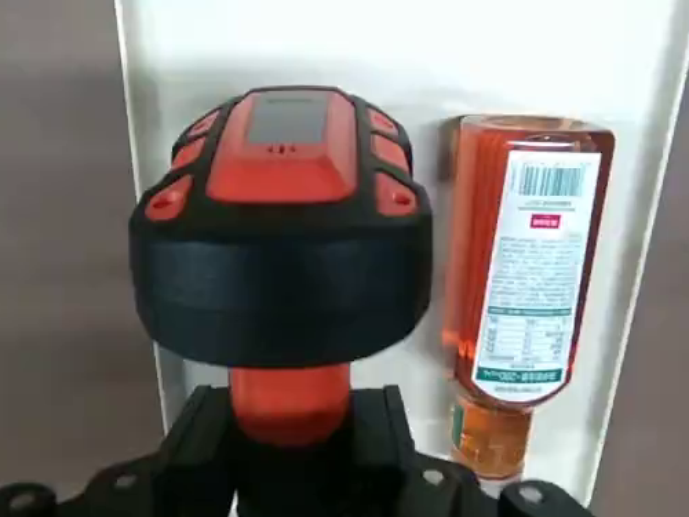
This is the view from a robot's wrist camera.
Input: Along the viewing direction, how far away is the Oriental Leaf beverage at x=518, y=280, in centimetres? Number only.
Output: 22.7
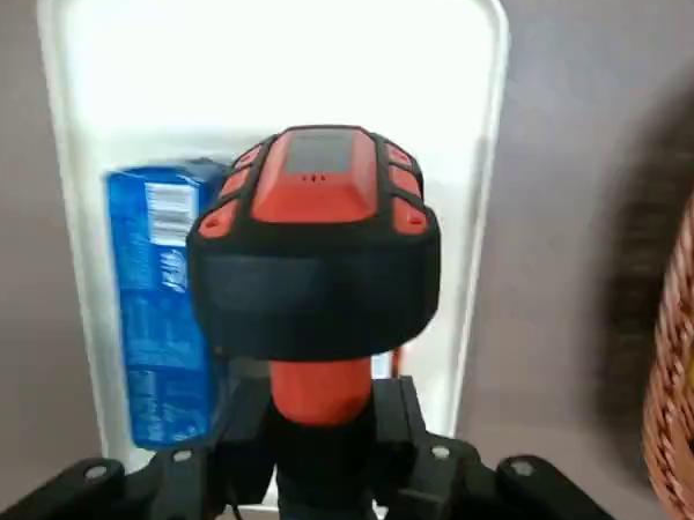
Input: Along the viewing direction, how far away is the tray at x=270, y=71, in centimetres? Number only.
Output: 26.4
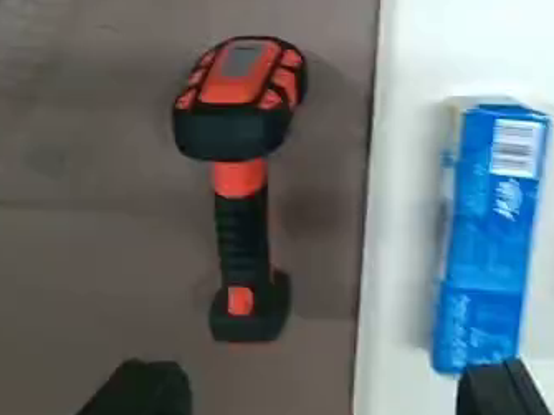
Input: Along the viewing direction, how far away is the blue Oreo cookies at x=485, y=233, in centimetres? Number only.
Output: 38.3
